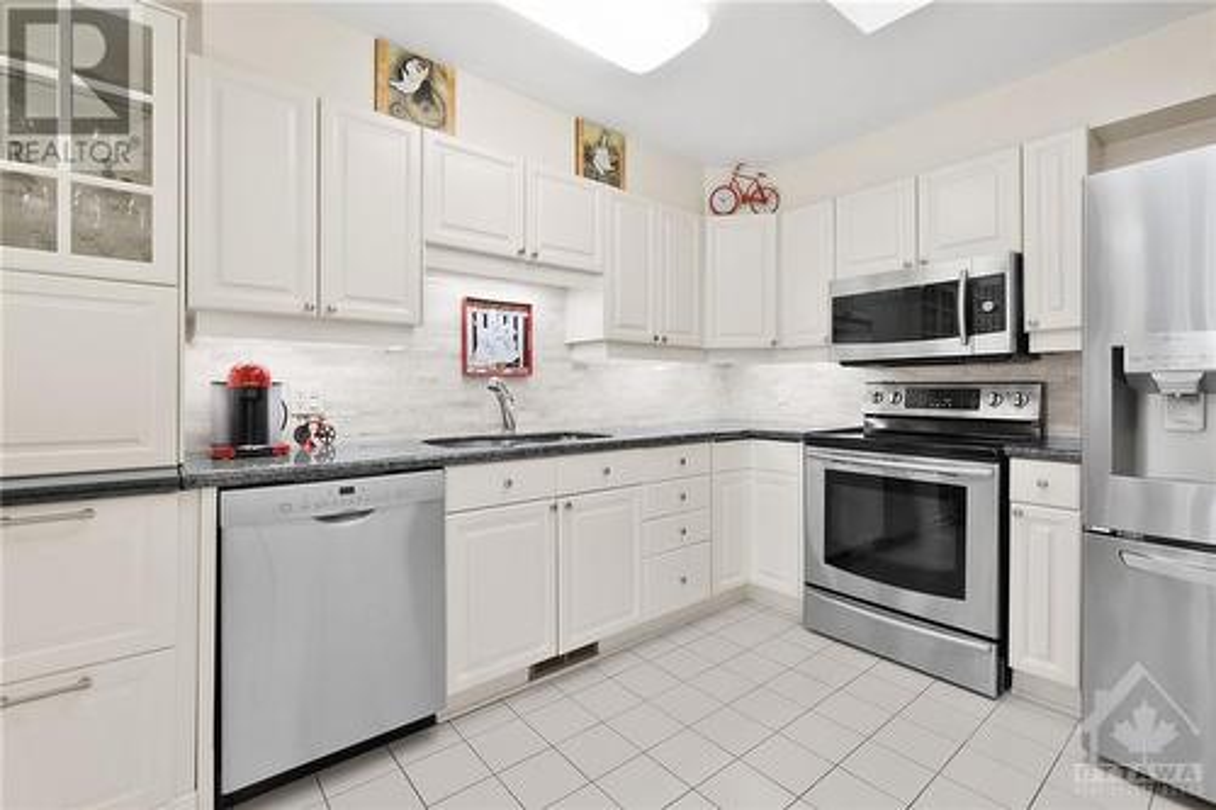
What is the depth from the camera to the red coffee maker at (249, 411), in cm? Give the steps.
Edge pixels: (248, 362), (248, 457)
True span across the view ≈ 32.2 cm
Span in the image = 457 - 362 = 95 px
Focal length ≈ 580 px
Depth = focal length * true span / span in the image = 580 * 32.2 / 95 = 196.6 cm
